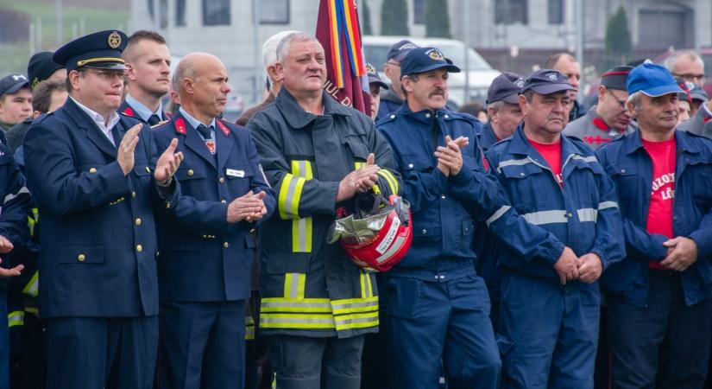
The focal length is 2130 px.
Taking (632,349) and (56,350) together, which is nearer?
(56,350)

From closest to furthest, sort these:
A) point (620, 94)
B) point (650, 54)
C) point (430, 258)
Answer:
point (430, 258)
point (620, 94)
point (650, 54)

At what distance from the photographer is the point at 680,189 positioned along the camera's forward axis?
1381 centimetres

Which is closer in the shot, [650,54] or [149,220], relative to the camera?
[149,220]

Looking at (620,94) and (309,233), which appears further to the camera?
(620,94)

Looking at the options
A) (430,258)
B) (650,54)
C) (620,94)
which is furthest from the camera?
(650,54)

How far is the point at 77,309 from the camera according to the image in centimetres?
1022

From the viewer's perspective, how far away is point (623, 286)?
13737 millimetres

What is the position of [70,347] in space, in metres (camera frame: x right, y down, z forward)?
(-1.38, 0.73, 10.25)

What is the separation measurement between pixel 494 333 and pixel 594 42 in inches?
933

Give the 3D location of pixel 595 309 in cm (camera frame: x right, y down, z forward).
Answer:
(148, 71, 1317)

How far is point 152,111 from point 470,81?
2643 cm

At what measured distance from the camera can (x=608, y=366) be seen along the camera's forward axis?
14.4m

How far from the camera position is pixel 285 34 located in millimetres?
13334

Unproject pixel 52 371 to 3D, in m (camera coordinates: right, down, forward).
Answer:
(-1.48, 0.86, 10.38)

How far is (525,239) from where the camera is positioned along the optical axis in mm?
12764

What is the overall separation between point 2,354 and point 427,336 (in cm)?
267

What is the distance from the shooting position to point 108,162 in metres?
10.7

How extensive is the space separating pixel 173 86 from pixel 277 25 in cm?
3208

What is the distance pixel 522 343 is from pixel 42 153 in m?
3.78

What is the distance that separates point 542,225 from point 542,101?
2.80ft

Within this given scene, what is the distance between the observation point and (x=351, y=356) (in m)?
11.9

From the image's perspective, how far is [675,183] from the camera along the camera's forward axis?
13806 mm
